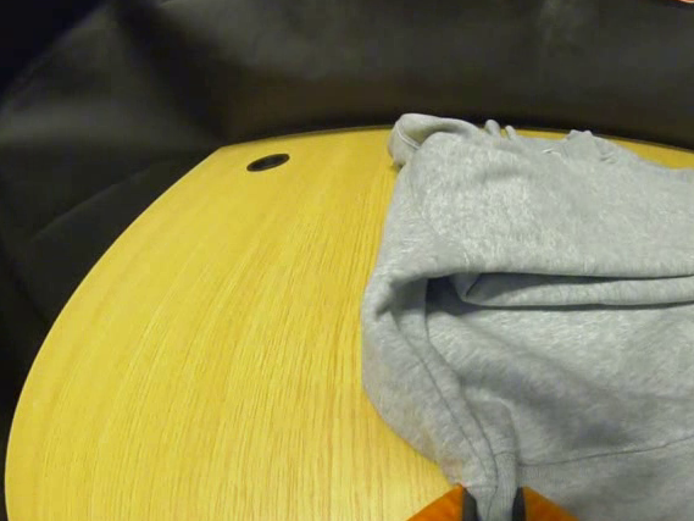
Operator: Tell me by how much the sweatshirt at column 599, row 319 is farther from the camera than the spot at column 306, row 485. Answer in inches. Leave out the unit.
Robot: 1.3
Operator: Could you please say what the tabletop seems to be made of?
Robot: It seems to be made of wood or a wood-effect laminate, as it has a visible grain.
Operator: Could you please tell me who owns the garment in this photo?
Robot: I'm sorry, but the photo can't show who owns the garment.
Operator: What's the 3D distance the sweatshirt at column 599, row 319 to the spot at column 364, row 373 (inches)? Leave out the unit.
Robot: 4.9
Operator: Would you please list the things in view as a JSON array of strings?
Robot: ["grey garment", "yellow wood-grain tabletop", "dark oval hole or inset in the tabletop", "dark backdrop", "orange gripper fingers"]
